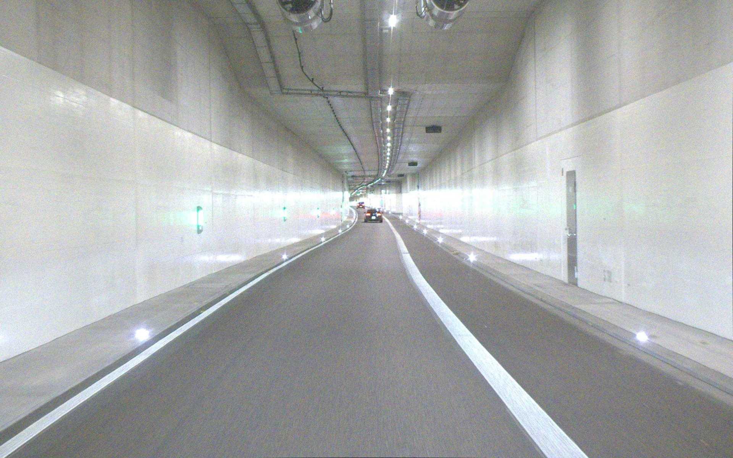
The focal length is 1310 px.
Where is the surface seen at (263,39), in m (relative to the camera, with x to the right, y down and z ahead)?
(-2.47, -4.52, 32.17)

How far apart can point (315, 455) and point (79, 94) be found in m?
8.70

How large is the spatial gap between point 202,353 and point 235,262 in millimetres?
18085

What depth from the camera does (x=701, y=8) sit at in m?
15.7

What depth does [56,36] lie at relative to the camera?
14571 mm

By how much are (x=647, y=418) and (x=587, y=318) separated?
8260mm

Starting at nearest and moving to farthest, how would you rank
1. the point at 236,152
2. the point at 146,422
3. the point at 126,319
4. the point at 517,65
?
the point at 146,422 < the point at 126,319 < the point at 236,152 < the point at 517,65

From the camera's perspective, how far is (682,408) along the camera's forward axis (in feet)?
32.5

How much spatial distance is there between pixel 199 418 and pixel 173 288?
42.7 ft

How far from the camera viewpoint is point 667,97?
57.9 feet

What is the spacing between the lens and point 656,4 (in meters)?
18.2

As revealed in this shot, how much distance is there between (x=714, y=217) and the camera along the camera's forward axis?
15436 millimetres

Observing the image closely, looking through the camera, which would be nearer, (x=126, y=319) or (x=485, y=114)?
(x=126, y=319)

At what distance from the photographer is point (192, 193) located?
994 inches

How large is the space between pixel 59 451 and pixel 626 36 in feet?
46.5

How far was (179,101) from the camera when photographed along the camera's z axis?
77.7 ft

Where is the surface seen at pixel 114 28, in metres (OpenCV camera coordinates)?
(-3.43, -2.67, 17.96)

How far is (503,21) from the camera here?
31475 millimetres

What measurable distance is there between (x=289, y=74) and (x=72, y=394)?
25.3 metres

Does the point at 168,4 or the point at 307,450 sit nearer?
the point at 307,450

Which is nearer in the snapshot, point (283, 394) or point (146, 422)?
point (146, 422)

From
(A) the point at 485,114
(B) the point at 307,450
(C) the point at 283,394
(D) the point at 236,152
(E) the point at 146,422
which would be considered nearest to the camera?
(B) the point at 307,450

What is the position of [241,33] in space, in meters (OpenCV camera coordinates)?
(-2.96, -4.61, 31.75)
